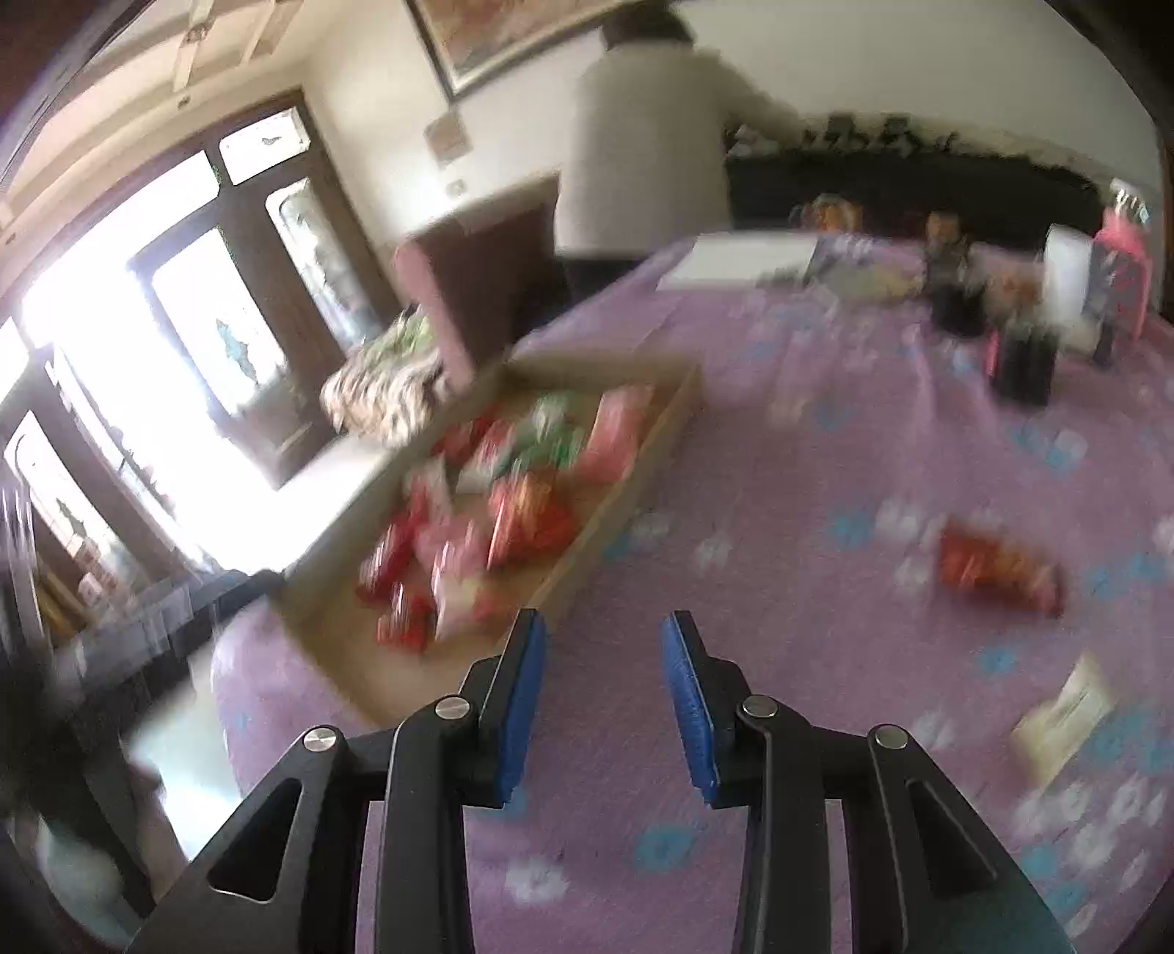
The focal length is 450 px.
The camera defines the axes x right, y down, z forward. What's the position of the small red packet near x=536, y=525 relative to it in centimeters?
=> (-3.7, 1.1, 25.9)
